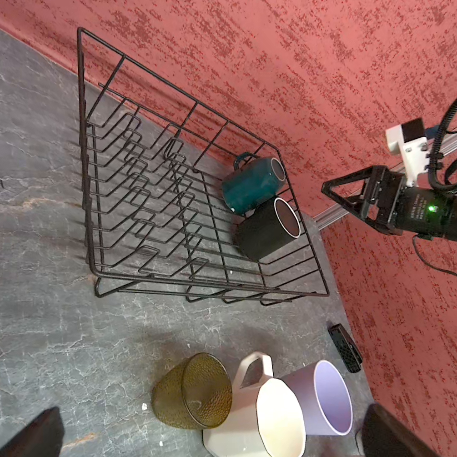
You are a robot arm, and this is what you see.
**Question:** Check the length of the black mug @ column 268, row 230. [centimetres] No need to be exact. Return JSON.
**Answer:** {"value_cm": 12}

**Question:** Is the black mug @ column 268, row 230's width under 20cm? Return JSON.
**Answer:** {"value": true}

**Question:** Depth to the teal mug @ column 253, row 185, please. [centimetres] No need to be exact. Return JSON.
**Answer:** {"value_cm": 60}

